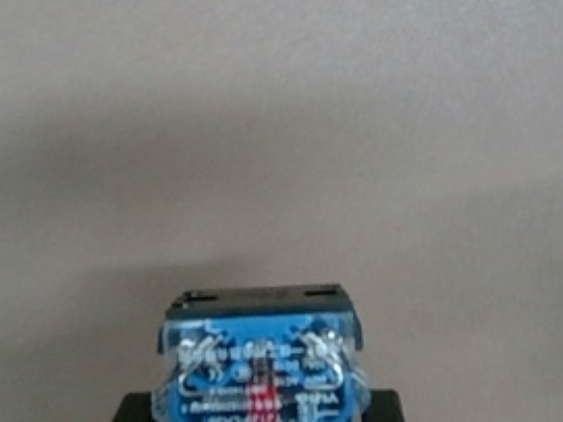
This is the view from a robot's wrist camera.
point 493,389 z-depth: 9.5 inches.
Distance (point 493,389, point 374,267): 2.0 inches.
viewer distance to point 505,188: 9.0 inches.
